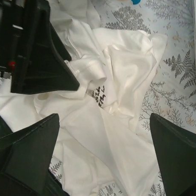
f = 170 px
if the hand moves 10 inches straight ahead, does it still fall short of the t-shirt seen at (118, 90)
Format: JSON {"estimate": false}
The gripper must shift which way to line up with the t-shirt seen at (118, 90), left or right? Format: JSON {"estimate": "right"}
